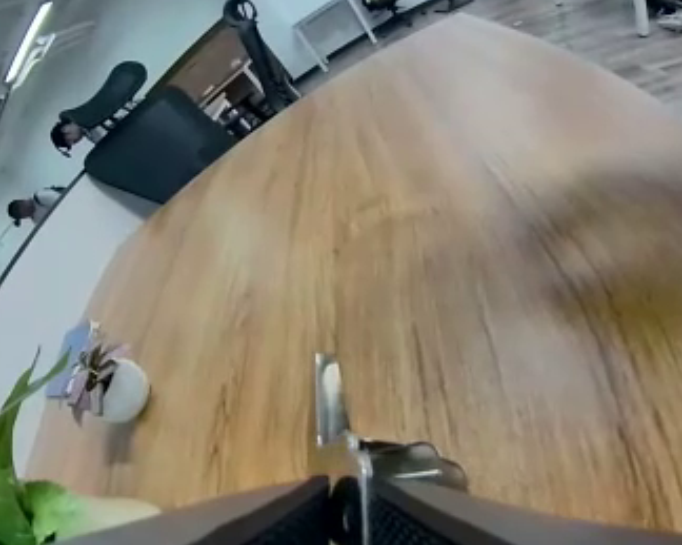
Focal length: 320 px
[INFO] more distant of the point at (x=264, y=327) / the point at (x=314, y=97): the point at (x=314, y=97)
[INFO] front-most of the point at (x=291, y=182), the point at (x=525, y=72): the point at (x=525, y=72)
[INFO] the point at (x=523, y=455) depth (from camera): 4 inches
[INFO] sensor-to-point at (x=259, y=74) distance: 62 inches
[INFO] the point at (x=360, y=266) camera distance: 9 inches
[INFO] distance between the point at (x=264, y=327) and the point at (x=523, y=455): 7 inches
